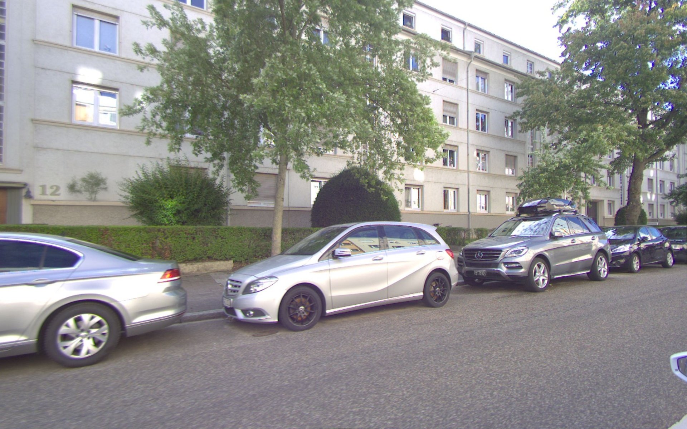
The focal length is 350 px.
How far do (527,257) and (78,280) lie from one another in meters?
7.89

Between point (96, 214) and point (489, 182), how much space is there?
84.0ft

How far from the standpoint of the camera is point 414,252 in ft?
20.7

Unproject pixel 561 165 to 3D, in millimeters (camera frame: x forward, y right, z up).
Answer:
(18868, 11554, 2641)

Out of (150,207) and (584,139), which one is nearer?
(150,207)

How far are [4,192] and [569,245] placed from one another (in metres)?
19.3

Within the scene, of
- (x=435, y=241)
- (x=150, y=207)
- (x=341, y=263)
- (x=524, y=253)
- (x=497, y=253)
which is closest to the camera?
(x=341, y=263)

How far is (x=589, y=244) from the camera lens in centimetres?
914

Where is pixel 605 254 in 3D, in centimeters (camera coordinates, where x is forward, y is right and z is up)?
(967, 712, -99)

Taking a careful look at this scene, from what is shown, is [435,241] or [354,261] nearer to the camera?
[354,261]

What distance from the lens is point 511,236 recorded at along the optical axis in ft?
26.8

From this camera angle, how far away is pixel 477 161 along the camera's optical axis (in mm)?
27640

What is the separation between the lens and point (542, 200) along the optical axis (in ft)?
59.3

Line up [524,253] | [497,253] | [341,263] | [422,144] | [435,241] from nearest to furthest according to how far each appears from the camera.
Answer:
[341,263] → [435,241] → [524,253] → [497,253] → [422,144]

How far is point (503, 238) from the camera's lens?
814cm

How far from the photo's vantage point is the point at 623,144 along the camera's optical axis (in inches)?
770

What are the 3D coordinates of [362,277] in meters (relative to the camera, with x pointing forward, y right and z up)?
(5.58, 0.26, -0.91)

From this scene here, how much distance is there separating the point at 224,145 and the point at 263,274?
7.68 metres

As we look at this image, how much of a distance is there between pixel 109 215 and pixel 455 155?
21746mm

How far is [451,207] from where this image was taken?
26.4 m

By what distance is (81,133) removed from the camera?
1435 cm

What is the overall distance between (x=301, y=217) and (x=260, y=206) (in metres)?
2.39
